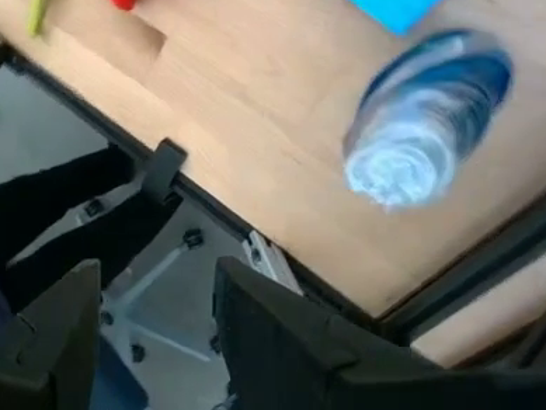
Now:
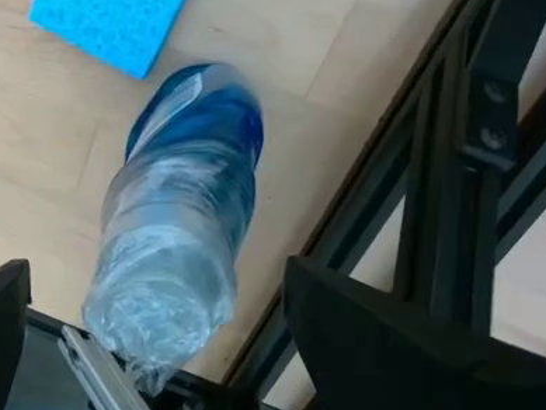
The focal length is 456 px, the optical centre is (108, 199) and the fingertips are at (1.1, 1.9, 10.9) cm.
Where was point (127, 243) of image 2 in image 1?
[383, 131]
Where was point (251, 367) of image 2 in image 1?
[412, 310]
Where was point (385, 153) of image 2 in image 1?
out of view
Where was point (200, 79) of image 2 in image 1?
[460, 41]
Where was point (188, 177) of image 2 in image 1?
[440, 104]
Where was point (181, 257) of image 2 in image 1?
[426, 143]
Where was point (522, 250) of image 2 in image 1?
out of view
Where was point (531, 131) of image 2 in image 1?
out of view
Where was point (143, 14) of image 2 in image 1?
out of view
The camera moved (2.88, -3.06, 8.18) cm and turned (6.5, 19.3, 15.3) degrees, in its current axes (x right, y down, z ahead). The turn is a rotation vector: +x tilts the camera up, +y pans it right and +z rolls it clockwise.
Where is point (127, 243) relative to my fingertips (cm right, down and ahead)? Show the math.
In image 1: (383, 131)
Lens distortion: small
With the camera's turn undone = (383, 131) rotated by (-6.5, -19.3, -15.3) degrees = (185, 146)
Shift in y = 146 - 243 = -97 px
Pixels from centre = 146 - 199 = -53 px
Depth = (focal length · move down - pixels from centre · move ahead) / shift = (456 · (-3.06) - (-53) · 8.18) / (-97) = (-1395.36 - (-433.54)) / (-97) = -961.82 / (-97) = 9.9 cm
Right of the camera = (x - centre x) · depth / focal length = (127 - 108) · 9.9 / 456 = 0.4 cm
Down from the camera = (y - centre y) · depth / focal length = (243 - 199) · 9.9 / 456 = 1.0 cm
Offset = (right, down, depth) - fingertips = (0.4, 1.0, 9.9) - (1.1, 1.9, 10.9) = (-0.7, -0.9, -1.0) cm
Is that point where the fingertips would close? maybe
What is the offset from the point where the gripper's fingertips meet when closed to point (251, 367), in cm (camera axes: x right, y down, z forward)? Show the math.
In image 1: (412, 310)
Lens distortion: small
With the camera's turn undone = (412, 310) rotated by (-6.5, -19.3, -15.3) degrees = (252, 289)
Shift in y = 289 - 367 = -78 px
Pixels from centre = 289 - 199 = 90 px
Depth = (focal length · move down - pixels from centre · move ahead) / shift = (456 · (-3.06) - 90 · 8.18) / (-78) = (-1395.36 - 736.2) / (-78) = -2131.56 / (-78) = 27.3 cm
Right of the camera = (x - centre x) · depth / focal length = (251 - 108) · 27.3 / 456 = 8.6 cm
Down from the camera = (y - centre y) · depth / focal length = (367 - 199) · 27.3 / 456 = 10.1 cm
Offset = (right, down, depth) - fingertips = (8.6, 10.1, 27.3) - (1.1, 1.9, 10.9) = (7.5, 8.2, 16.4) cm
Is that point where the fingertips would close? no
